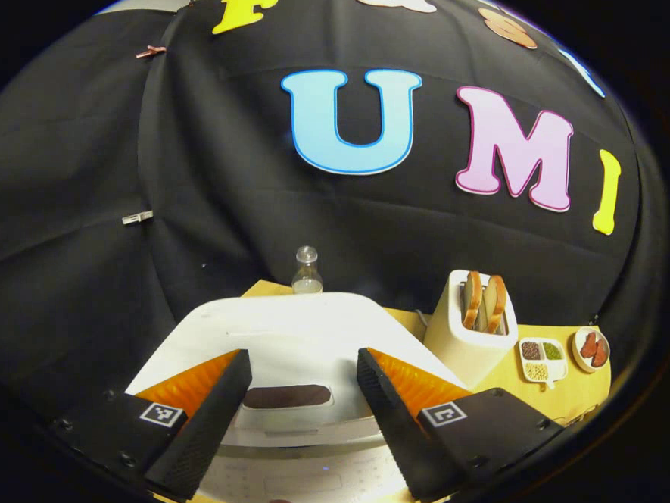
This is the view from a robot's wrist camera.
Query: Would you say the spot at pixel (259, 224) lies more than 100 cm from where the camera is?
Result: No.
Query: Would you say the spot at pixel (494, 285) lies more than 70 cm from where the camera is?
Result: No.
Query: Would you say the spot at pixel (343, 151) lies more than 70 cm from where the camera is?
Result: No.
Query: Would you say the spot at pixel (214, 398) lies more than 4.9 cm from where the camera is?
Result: Yes.
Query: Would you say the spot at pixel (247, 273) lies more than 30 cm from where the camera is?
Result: Yes.
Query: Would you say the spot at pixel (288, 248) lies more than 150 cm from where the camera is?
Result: No.
